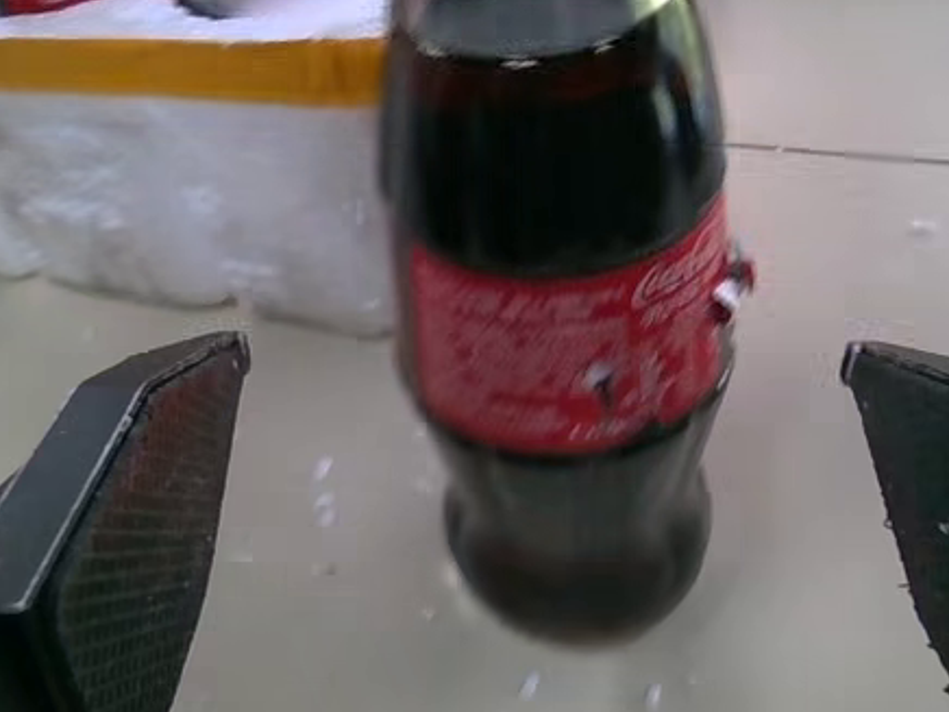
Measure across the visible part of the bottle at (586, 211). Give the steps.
Physical size ~ 4.3 cm
Opposite edges: (395, 229), (723, 199)
Size in the image = sqrt((723 - 395)**2 + (229 - 199)**2) = 329 px
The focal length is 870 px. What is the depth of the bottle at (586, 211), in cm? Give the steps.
Distance = focal length * physical size / size in the image = 870 * 4.3 / 329 = 11.4 cm
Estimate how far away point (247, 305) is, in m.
0.258
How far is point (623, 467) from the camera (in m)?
0.129
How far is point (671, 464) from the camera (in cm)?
13.9
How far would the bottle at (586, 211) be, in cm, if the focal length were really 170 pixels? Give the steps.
Distance = focal length * physical size / size in the image = 170 * 4.3 / 329 = 2.2 cm
